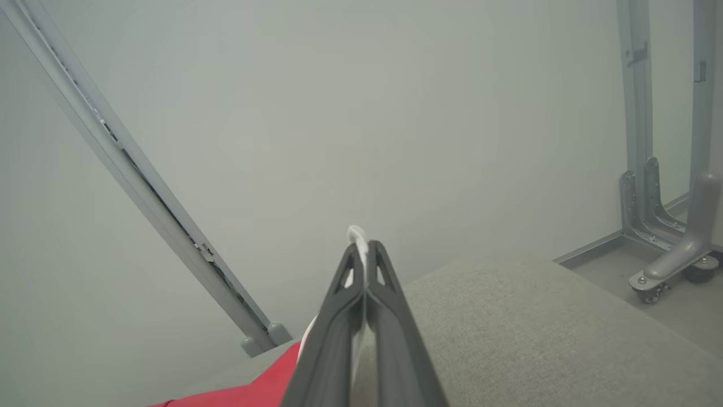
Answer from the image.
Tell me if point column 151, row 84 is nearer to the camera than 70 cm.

Yes

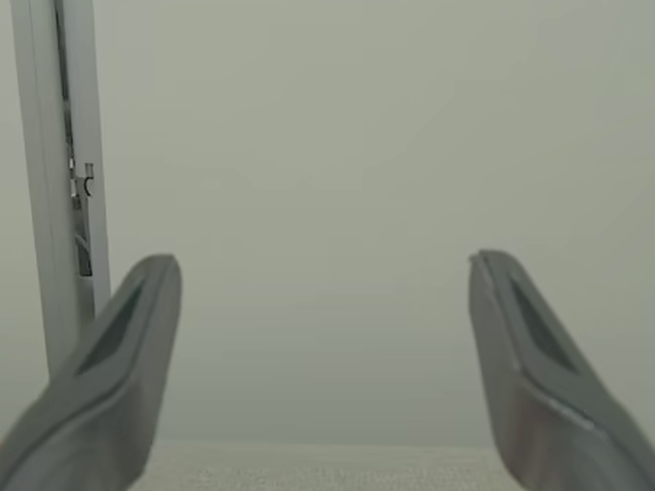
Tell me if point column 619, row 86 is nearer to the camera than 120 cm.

Yes

